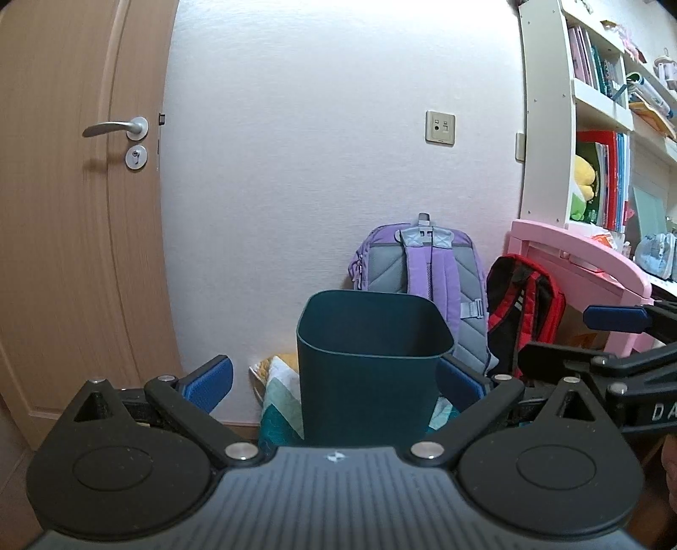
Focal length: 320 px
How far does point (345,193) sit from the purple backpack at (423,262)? about 26.0 cm
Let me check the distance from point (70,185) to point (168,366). about 52.0 cm
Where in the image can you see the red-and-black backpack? (525,305)
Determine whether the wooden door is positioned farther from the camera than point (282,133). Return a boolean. false
